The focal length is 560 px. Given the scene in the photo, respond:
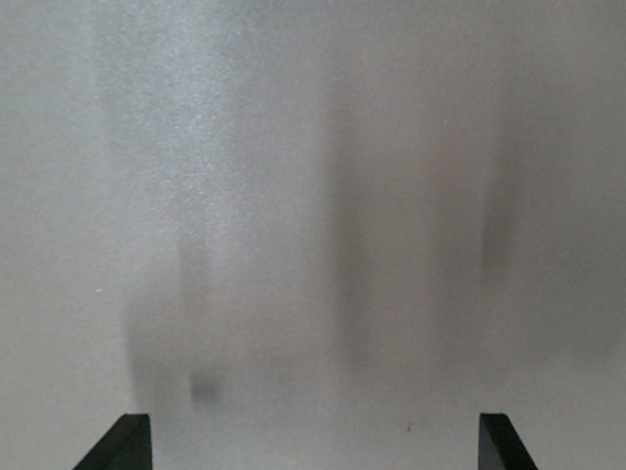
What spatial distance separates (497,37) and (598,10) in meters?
0.031

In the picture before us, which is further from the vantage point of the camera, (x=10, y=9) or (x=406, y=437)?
(x=406, y=437)

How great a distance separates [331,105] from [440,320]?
0.075 metres

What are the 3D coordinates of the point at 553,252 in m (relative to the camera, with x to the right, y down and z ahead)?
(0.076, 0.006, 0.169)

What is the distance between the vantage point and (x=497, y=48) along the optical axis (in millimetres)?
156

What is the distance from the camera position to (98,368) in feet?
0.592

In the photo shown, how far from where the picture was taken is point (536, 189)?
16.5 cm

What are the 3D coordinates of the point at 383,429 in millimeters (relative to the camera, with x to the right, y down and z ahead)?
(23, 64, 183)

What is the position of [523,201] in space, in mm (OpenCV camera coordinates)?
(65, -10, 166)

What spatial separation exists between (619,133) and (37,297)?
184 millimetres

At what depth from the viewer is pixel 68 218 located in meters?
0.171

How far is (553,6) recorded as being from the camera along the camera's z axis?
0.153 metres

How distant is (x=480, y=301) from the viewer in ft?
0.568

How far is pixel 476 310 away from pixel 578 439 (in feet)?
0.194

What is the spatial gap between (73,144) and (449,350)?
0.130 metres

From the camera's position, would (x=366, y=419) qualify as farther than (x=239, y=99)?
Yes

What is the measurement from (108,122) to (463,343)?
12.7cm

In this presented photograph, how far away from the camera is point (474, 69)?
0.158 meters

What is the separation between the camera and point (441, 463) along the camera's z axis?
18.5cm

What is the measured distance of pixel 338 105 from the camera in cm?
16.1
